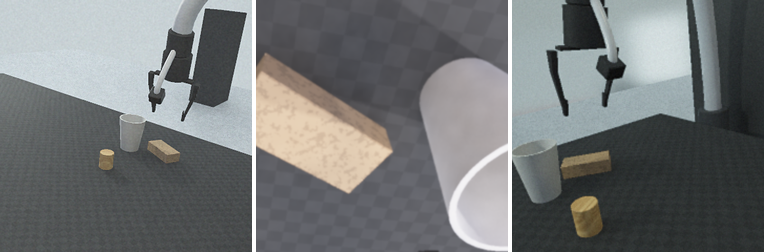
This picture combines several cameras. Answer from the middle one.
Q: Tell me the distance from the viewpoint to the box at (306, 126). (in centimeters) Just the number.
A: 20.1
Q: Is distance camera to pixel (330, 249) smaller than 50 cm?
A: yes
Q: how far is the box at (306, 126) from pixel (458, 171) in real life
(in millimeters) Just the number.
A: 91
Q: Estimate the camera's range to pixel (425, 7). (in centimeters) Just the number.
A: 20.3
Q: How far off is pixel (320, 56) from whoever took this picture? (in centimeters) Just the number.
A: 20.7
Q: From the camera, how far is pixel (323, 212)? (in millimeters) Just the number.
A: 283
